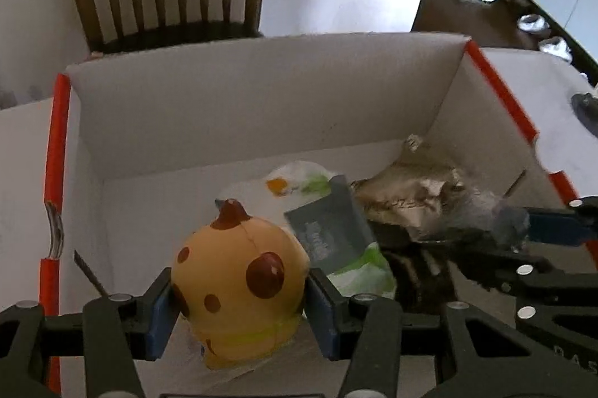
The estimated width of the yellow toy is 0.041 m.
